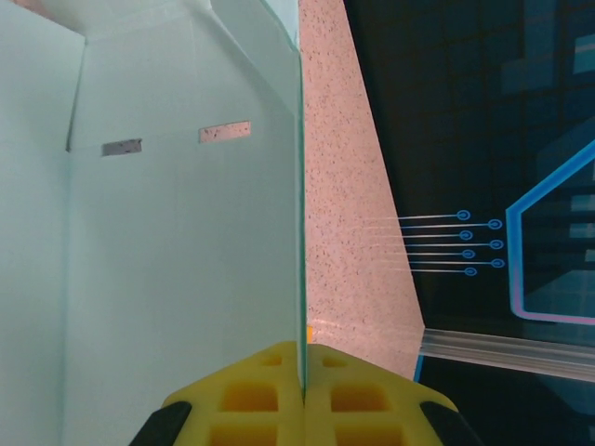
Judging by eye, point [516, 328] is sixty centimetres from the camera.
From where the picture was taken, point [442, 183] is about fifty centimetres away.
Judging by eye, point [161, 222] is fourteen centimetres from the camera.
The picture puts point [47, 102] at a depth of fourteen centimetres.
